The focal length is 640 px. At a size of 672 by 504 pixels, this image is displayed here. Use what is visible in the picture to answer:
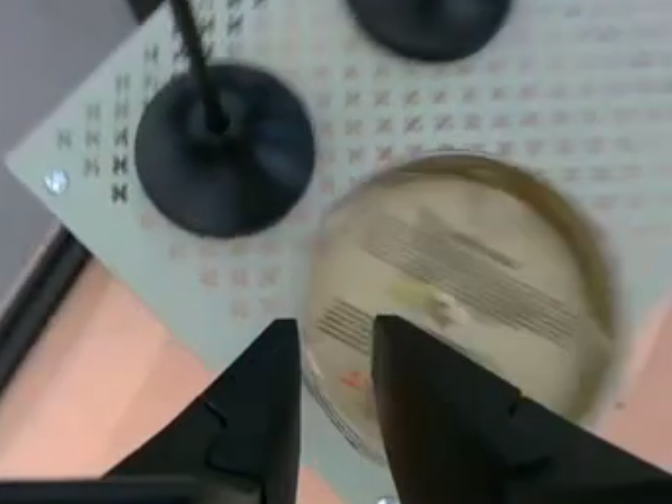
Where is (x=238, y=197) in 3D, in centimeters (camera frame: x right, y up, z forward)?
(-3.5, 2.0, 22.2)

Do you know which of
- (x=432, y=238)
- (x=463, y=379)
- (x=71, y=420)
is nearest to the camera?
(x=463, y=379)

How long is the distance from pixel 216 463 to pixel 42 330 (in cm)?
33.1

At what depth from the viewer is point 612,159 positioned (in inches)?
9.63

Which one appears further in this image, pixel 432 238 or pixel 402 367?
pixel 432 238

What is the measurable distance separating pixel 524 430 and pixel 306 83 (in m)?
0.196

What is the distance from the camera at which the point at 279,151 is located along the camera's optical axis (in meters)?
0.225

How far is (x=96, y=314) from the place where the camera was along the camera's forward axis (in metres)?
0.355

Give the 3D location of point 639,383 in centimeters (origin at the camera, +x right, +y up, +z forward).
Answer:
(16.5, -7.1, 36.8)

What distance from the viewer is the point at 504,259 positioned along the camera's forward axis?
21.4 cm

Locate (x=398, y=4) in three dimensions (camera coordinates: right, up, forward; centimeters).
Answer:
(2.3, 9.5, 24.3)

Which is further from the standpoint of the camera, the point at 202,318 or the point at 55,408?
the point at 55,408

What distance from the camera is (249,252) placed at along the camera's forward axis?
0.753ft

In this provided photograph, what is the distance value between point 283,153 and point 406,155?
47 mm

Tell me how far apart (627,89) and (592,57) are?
18 millimetres

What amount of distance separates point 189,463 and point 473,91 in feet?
0.703

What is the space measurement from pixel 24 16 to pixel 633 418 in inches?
49.52

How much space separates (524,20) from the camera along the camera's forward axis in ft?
0.832

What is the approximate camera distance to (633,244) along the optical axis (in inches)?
9.41

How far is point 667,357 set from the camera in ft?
1.218

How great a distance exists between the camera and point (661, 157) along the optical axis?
24.6 centimetres

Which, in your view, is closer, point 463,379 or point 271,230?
point 463,379

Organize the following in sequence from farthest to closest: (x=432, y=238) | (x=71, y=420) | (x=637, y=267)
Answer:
1. (x=71, y=420)
2. (x=637, y=267)
3. (x=432, y=238)
